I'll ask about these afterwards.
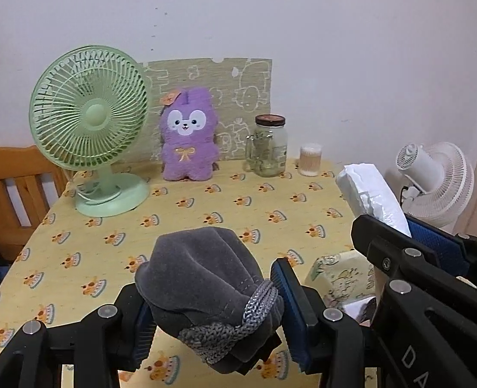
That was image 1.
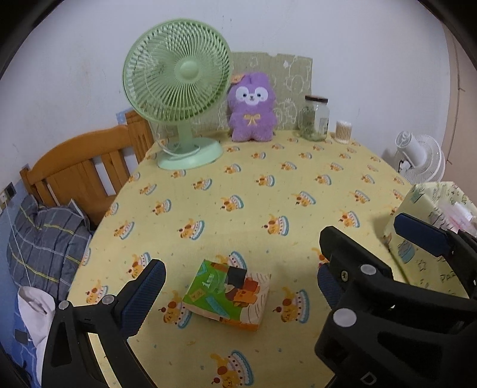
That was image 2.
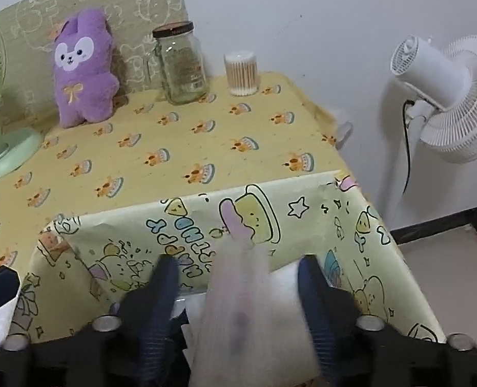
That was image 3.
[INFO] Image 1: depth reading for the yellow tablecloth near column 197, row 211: 0.503 meters
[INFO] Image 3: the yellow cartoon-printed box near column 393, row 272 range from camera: 0.128 meters
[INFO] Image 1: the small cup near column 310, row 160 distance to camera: 0.634 meters
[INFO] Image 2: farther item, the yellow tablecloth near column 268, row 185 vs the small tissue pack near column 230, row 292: The yellow tablecloth
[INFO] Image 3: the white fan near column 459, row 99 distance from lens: 0.484 meters
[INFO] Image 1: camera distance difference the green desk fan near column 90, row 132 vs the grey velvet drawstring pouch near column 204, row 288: 0.281 meters
